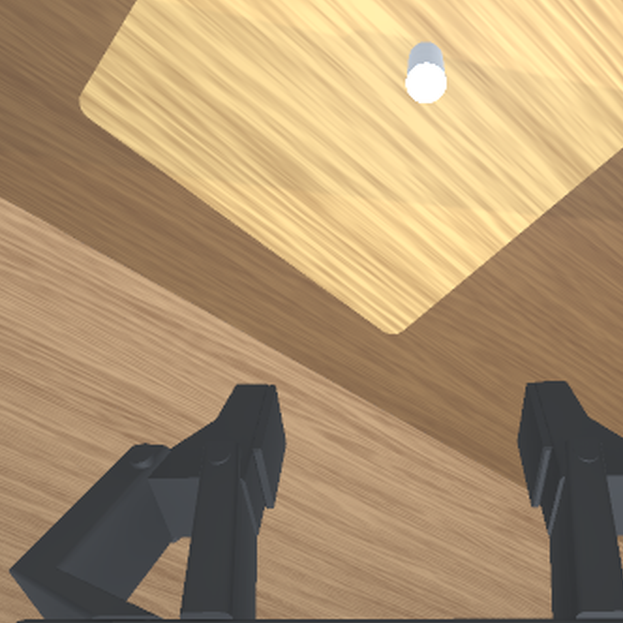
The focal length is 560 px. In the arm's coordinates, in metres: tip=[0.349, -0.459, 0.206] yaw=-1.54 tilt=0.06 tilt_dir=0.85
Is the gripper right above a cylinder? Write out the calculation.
Cylinder: pixel (426, 72)
Going straight down, the gripper lands at: (415, 92)
Offset right in the image ≈ 0.007 m
Offset up in the image ≈ 0.013 m
Image right, in the arm's axes = (cos(yaw), sin(yaw)) = (cos(-1.54), sin(-1.54)) = (0.031, -1.000)
Image up, in the arm's axes = (-sin(yaw), cos(yaw)) = (1.000, 0.031)
Move = offset right × image right + offset up × image up = 0.007 × (0.031, -1.000) + 0.013 × (1.000, 0.031) = (0.013, -0.007) m
New position = tip + move = (0.349, -0.459) + (0.013, -0.007) = (0.362, -0.466) m
Length of the move = √(0.013² + (-0.007)²) = 0.015 m
Lined up (within 0.02 m)? 0.015 < 0.02, so yes
